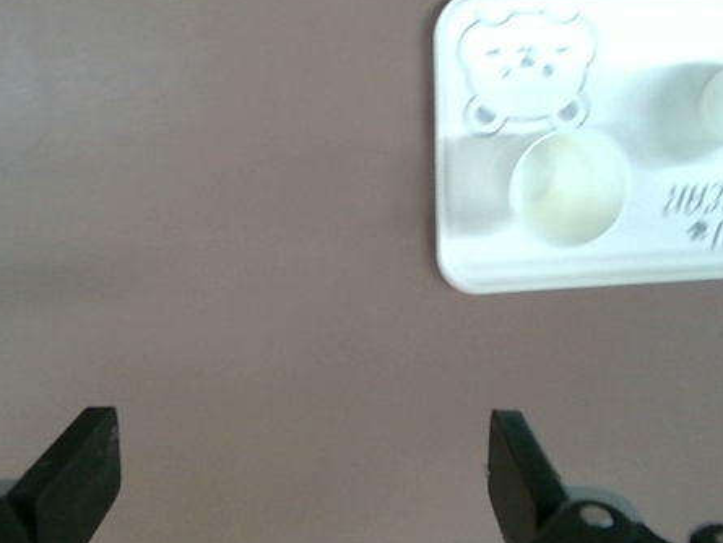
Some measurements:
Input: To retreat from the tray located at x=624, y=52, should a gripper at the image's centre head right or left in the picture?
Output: left
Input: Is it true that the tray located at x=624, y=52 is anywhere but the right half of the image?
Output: no
